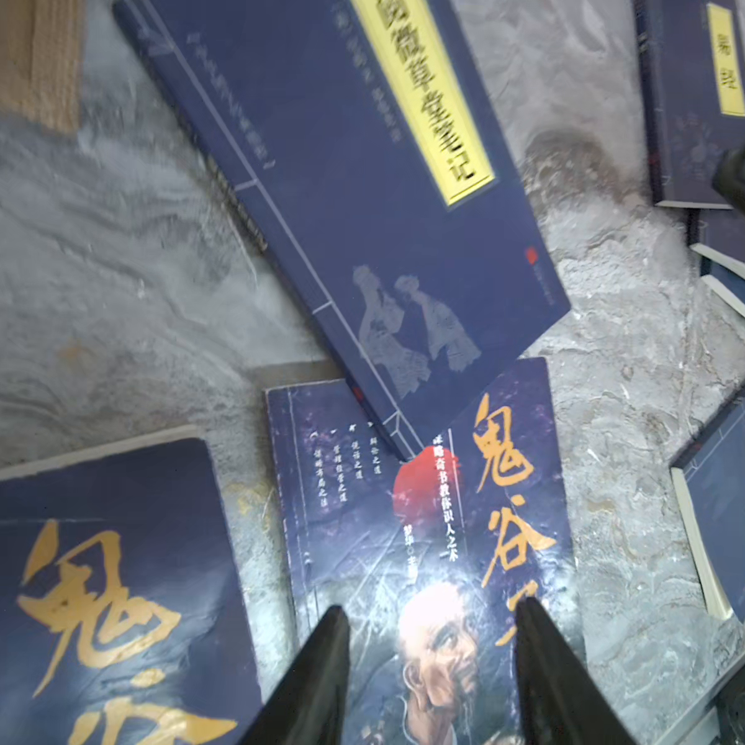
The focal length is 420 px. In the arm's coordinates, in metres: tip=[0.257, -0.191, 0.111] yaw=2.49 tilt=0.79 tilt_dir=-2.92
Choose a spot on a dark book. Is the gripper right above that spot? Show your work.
Dark book: pixel (426, 544)
Spot straight below the gripper: (323, 540)
Error right in the image: about 0.045 m
Error up in the image: about -0.007 m
Image right, in the arm's axes = (cos(yaw), sin(yaw)) = (cos(2.49), sin(2.49)) = (-0.795, 0.606)
Image up, in the arm's axes = (-sin(yaw), cos(yaw)) = (-0.606, -0.795)
Move = error right * image right + error up * image up = 0.045 * (-0.795, 0.606) + (-0.007) * (-0.606, -0.795) = (-0.032, 0.033) m
New position = tip + move = (0.257, -0.191) + (-0.032, 0.033) = (0.225, -0.158) m
Length of the move = sqrt((-0.032)^2 + 0.033^2) = 0.046 m
Lined up (within 0.02 m)? 0.046 >= 0.02, so no
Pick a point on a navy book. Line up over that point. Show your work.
Navy book: pixel (330, 102)
Spot straight below the gripper: (323, 540)
Error right in the image: about -0.005 m
Error up in the image: about 0.162 m
Image right, in the arm's axes = (cos(yaw), sin(yaw)) = (cos(2.49), sin(2.49)) = (-0.795, 0.606)
Image up, in the arm's axes = (-sin(yaw), cos(yaw)) = (-0.606, -0.795)
Move = error right * image right + error up * image up = -0.005 * (-0.795, 0.606) + 0.162 * (-0.606, -0.795) = (-0.094, -0.132) m
New position = tip + move = (0.257, -0.191) + (-0.094, -0.132) = (0.163, -0.323) m
Length of the move = sqrt((-0.094)^2 + (-0.132)^2) = 0.162 m
Lined up before the move (within 0.02 m)? 0.162 >= 0.02, so no
